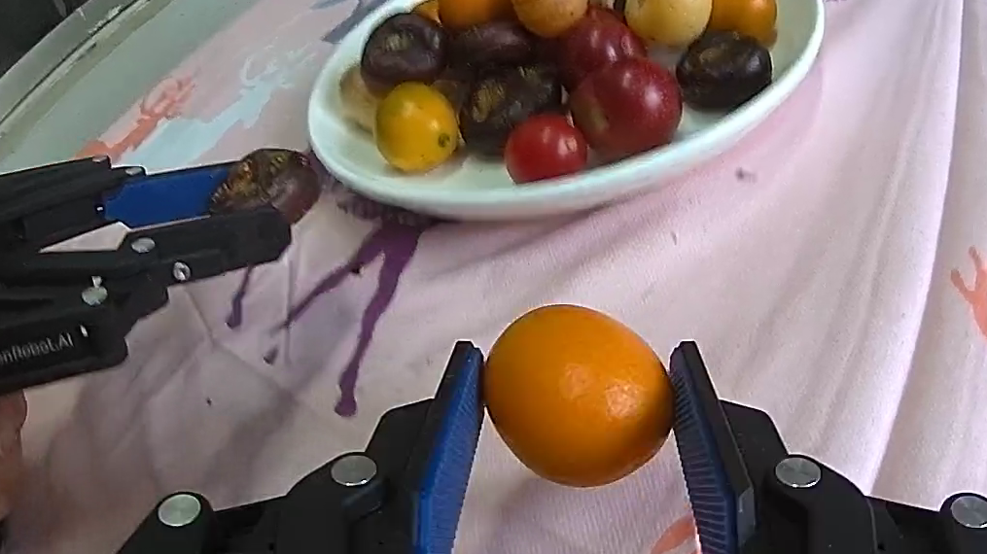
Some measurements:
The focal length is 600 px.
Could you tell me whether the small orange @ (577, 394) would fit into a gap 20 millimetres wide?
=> No
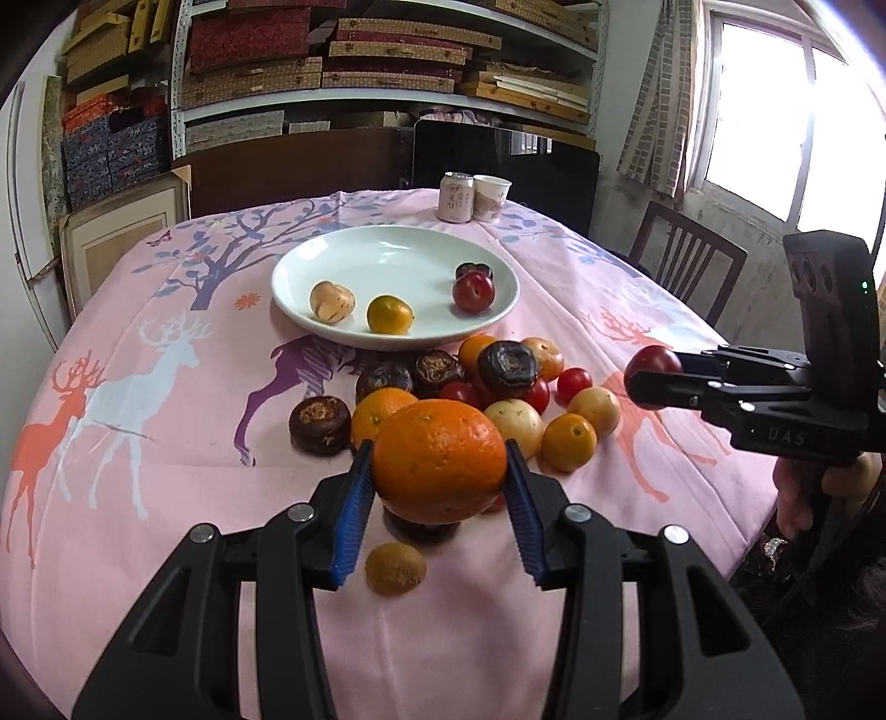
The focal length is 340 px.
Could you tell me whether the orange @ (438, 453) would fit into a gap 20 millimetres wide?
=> No
